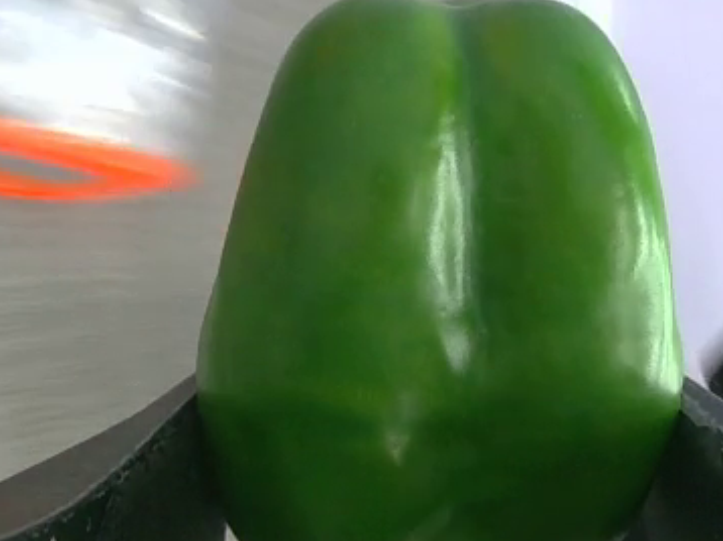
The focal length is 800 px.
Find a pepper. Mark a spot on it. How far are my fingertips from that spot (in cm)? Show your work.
Where the fingertips would meet: pixel (446, 358), depth ≈ 14.9 cm
Pepper: pixel (445, 237), depth ≈ 9.8 cm
Ahead = object depth - fingertip depth = 9.8 - 14.9 = -5.1 cm
Right of the fingertips ≈ 0.1 cm
Down from the fingertips ≈ -2.1 cm
Total distance = √(ahead² + right² + down²) = √((-5.1)² + 0.1² + (-2.1)²) = 5.5 cm
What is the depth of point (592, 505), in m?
0.105
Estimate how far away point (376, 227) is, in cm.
9.6
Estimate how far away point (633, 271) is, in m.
0.101
